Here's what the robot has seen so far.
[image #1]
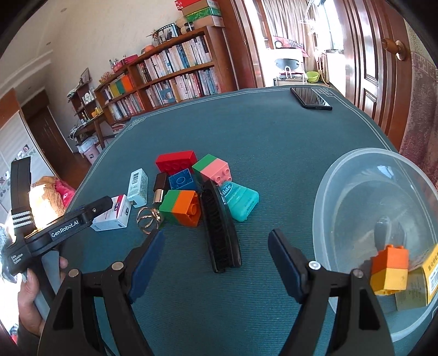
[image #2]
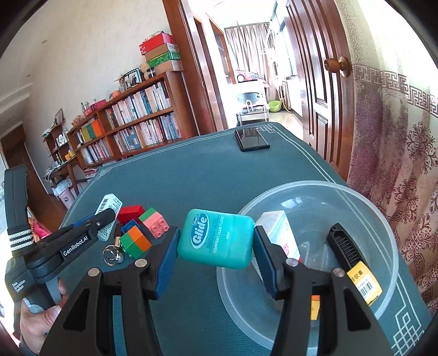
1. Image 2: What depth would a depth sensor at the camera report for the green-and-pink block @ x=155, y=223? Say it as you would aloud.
Twenty-five centimetres
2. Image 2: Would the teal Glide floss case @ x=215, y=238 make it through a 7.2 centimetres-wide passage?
Yes
